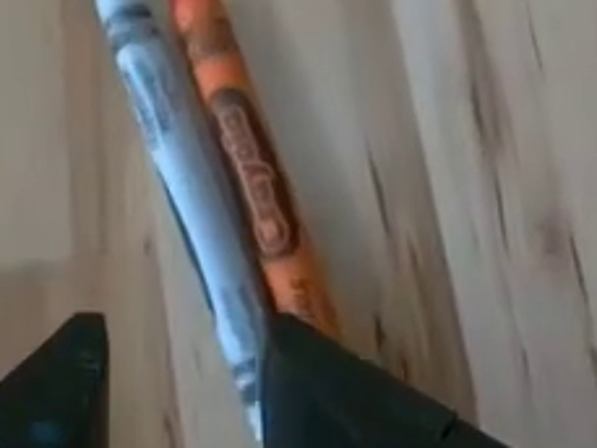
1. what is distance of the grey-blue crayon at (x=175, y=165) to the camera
~13.2 cm
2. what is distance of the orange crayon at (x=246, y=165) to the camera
~13.3 cm
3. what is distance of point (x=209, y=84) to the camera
~13.5 cm
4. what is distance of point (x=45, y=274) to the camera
~13.7 cm
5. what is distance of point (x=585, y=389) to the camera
~13.3 cm
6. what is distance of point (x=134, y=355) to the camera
~13.4 cm
